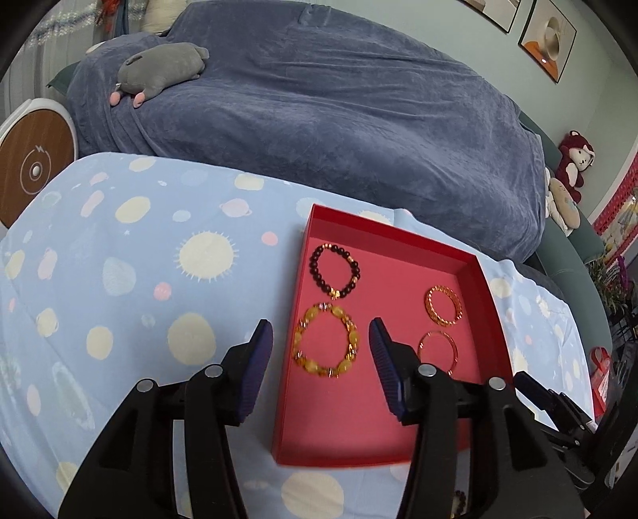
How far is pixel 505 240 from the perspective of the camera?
87.7 centimetres

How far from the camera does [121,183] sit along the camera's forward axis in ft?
0.88

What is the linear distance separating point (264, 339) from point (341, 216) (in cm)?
19.1

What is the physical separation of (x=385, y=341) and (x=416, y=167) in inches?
31.03

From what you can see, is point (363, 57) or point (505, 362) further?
point (363, 57)

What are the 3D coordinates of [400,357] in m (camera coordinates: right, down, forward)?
(0.031, 0.037, 0.086)

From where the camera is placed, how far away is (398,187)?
762 mm

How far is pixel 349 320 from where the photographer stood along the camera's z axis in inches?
9.26

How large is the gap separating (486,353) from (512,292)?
0.18 meters

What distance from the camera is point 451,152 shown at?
2.973ft

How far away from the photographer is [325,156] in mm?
704

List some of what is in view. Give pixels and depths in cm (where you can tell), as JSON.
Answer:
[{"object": "grey plush toy", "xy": [160, 72]}, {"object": "red tray", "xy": [399, 236], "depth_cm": 28.4}, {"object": "gold chain cuff", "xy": [428, 304]}, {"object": "yellow bead bracelet", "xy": [353, 337]}, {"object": "thin gold bangle", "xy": [439, 331]}, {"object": "dark bead bracelet", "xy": [319, 280]}]

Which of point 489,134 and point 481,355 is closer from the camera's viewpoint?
point 481,355

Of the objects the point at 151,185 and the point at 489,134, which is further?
the point at 489,134

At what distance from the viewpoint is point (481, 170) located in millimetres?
892

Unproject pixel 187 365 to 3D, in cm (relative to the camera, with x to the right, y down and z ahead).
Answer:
(-10.9, 8.8, 16.8)

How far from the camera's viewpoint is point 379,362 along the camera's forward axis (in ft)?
0.32

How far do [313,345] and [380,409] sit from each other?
8.7 cm
